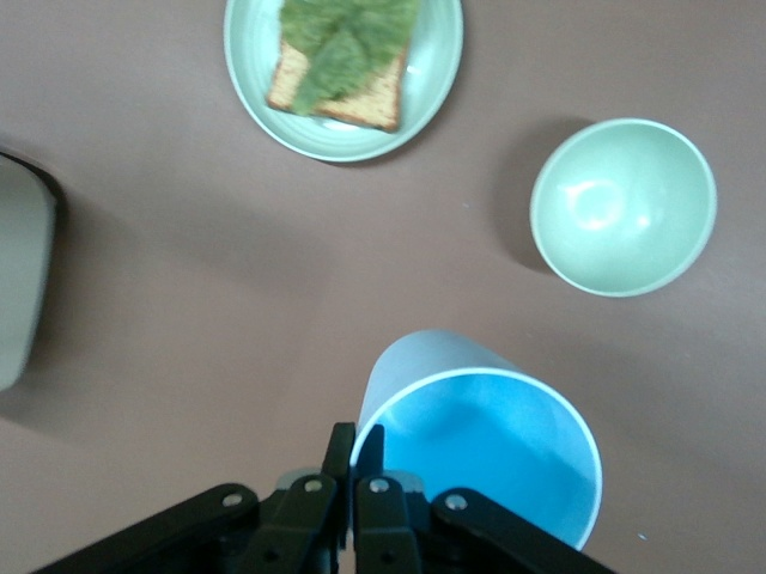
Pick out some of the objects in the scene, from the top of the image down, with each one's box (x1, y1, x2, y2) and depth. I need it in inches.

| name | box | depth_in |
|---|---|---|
| mint green plate | [224, 0, 463, 163] | 15.8 |
| green lettuce leaf | [280, 0, 420, 115] | 14.4 |
| bread slice | [267, 39, 408, 133] | 15.3 |
| mint green bowl | [530, 118, 717, 297] | 15.5 |

